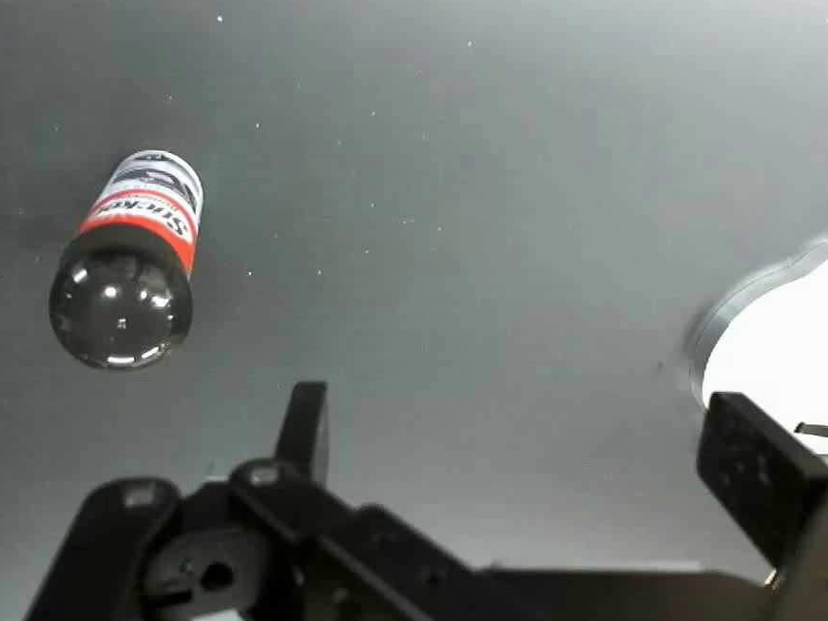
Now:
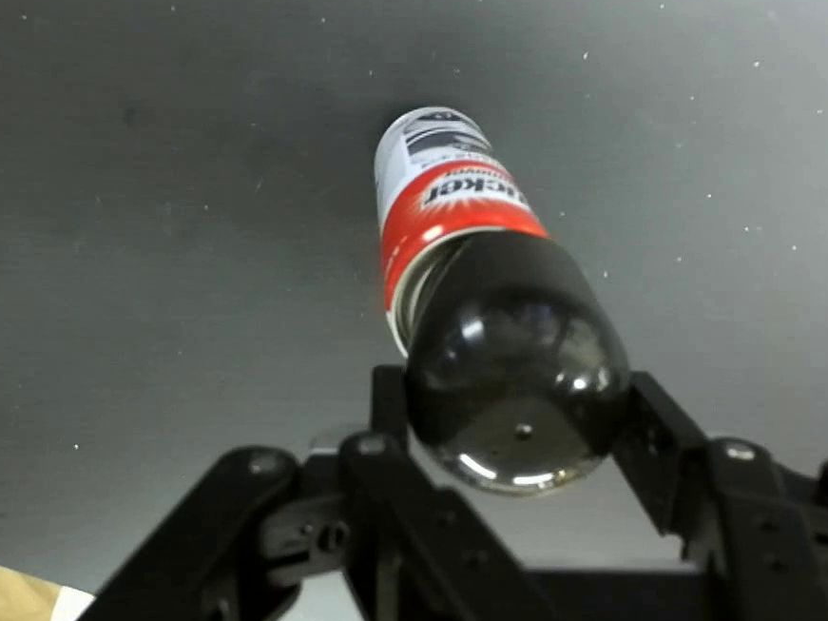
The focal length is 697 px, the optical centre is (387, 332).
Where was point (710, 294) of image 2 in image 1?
[397, 270]
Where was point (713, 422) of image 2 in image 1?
[429, 360]
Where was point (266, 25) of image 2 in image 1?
[11, 138]
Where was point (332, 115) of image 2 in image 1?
[82, 195]
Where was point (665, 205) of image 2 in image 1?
[346, 215]
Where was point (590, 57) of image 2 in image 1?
[262, 124]
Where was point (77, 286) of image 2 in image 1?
out of view
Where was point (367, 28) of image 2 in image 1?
[91, 128]
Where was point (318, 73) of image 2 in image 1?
[63, 166]
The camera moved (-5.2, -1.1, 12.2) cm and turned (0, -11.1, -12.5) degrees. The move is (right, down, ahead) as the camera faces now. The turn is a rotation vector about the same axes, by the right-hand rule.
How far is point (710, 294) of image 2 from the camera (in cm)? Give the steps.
Match in image 1: (397, 270)
Lens distortion: small
With the camera's turn undone = (397, 270) rotated by (0, 11.1, 12.5) degrees = (547, 287)
Parallax in x = 547 - 710 = -163 px
Pixels from centre = 547 - 387 = 160 px
Depth = (focal length * move right - pixels from centre * move ahead) / parallax = (697 * (-5.2) - 160 * 12.2) / (-163) = (-3624.4 - 1952) / (-163) = -5576.4 / (-163) = 34.2 cm
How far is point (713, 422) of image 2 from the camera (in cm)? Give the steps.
Match in image 1: (429, 360)
Lens distortion: small
With the camera's turn undone = (429, 360) rotated by (0, 11.1, 12.5) degrees = (559, 385)
Parallax in x = 559 - 713 = -154 px
Pixels from centre = 559 - 387 = 172 px
Depth = (focal length * move right - pixels from centre * move ahead) / parallax = (697 * (-5.2) - 172 * 12.2) / (-154) = (-3624.4 - 2098.4) / (-154) = -5722.8 / (-154) = 37.2 cm
